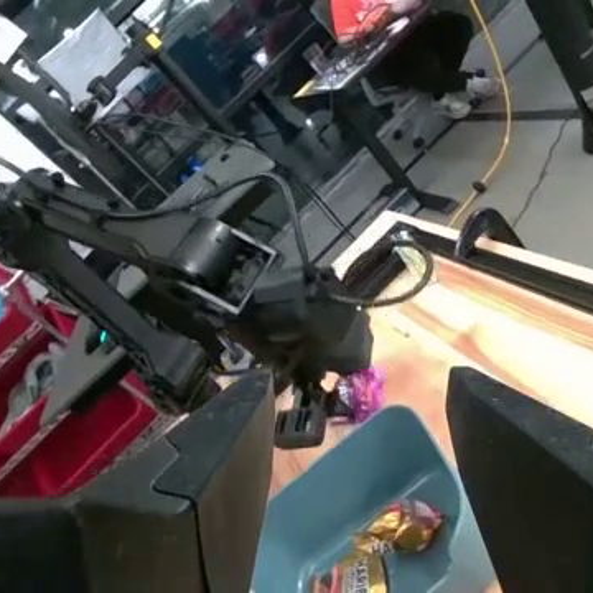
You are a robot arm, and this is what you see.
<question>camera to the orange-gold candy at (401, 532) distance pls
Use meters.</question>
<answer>Approximately 0.422 meters</answer>
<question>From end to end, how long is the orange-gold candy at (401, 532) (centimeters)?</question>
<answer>Approximately 5.9 centimeters</answer>
